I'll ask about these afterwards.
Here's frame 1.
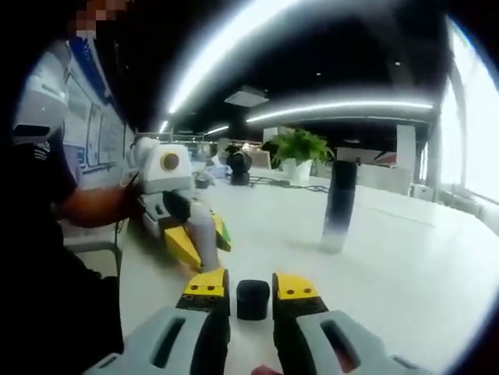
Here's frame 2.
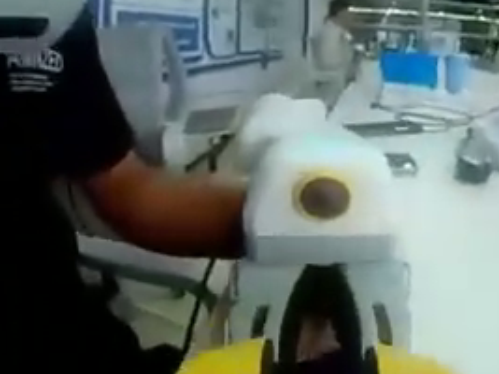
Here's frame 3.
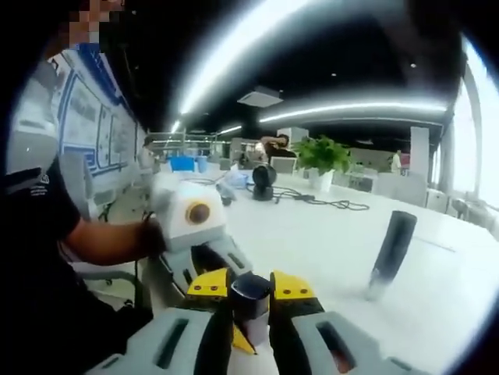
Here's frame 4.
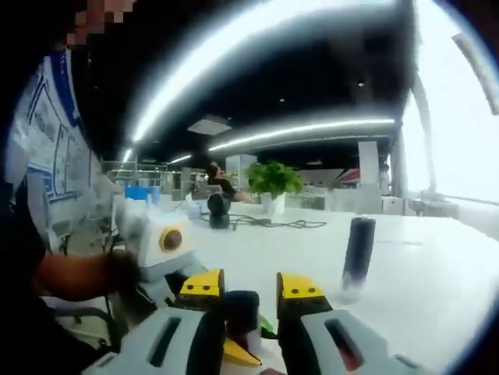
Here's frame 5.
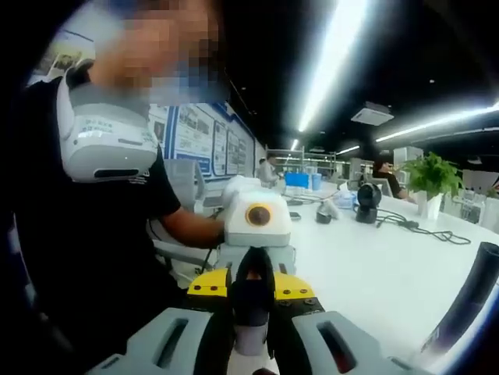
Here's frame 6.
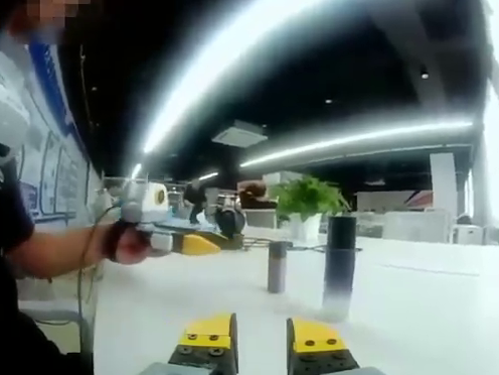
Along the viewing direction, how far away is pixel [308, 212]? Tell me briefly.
Around 95.4 centimeters.

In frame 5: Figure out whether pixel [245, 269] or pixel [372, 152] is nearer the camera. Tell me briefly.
Pixel [245, 269] is closer.

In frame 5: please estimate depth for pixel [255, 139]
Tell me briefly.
559.3 centimeters or so.

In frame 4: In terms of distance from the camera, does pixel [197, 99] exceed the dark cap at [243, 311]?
yes

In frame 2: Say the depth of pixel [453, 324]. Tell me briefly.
23.4 centimeters.

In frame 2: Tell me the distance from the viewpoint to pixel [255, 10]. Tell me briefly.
The camera is 364.0 centimeters from pixel [255, 10].

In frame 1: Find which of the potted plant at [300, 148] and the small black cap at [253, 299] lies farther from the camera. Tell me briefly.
The potted plant is further.

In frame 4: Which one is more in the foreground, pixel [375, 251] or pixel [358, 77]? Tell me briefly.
Pixel [375, 251].

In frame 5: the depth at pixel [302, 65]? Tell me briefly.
206.2 centimeters, roughly.

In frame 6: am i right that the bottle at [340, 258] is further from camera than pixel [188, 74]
no

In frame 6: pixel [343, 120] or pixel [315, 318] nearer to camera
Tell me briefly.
Pixel [315, 318] is nearer.

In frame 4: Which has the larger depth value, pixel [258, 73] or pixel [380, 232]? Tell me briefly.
My answer is pixel [258, 73].

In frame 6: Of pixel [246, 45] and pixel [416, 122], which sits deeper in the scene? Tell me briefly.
Probably pixel [416, 122].

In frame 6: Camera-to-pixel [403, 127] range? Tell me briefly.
Around 297.9 centimeters.

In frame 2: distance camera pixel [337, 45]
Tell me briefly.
Depth: 285.1 centimeters.

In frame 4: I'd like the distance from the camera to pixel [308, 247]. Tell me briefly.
Maybe 42.3 centimeters.

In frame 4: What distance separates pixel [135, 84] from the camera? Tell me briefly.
About 183.5 centimeters.

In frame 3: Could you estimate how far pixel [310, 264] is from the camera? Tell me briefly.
Approximately 25.4 centimeters.

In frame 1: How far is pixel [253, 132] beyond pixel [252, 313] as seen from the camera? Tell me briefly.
By about 545.6 centimeters.

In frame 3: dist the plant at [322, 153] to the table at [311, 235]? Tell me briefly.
60.4 centimeters

